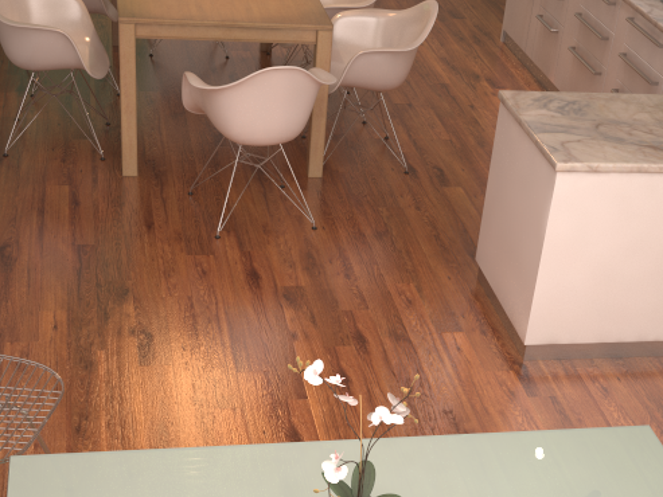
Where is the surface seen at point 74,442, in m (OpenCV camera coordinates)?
(-0.90, 0.68, 4.17)

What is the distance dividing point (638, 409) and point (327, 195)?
7.14ft

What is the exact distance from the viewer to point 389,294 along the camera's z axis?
17.4 ft

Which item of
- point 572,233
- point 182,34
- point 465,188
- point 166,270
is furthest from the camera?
point 465,188

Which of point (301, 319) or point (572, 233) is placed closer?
point (572, 233)

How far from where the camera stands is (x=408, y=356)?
15.9ft

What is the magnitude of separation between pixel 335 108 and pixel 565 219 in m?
2.93

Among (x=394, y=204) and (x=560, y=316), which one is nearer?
(x=560, y=316)

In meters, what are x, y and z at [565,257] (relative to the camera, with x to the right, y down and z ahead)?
(0.92, 0.03, 4.65)

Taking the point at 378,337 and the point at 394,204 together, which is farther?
the point at 394,204

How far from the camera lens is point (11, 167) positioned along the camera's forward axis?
6150 millimetres

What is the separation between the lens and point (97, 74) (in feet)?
20.2

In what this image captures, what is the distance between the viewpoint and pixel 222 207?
5.94 m

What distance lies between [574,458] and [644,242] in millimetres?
1561

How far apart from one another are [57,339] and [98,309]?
277 millimetres

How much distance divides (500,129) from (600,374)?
1126mm

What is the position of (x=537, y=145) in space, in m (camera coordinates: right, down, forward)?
(0.80, -0.40, 4.64)

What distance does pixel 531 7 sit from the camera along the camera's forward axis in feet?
26.7

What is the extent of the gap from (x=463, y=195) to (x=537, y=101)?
135cm

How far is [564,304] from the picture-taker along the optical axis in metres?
4.75

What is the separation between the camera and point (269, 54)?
26.4 ft

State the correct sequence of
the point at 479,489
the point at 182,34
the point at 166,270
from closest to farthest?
the point at 479,489 → the point at 166,270 → the point at 182,34

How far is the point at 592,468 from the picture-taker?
3327mm
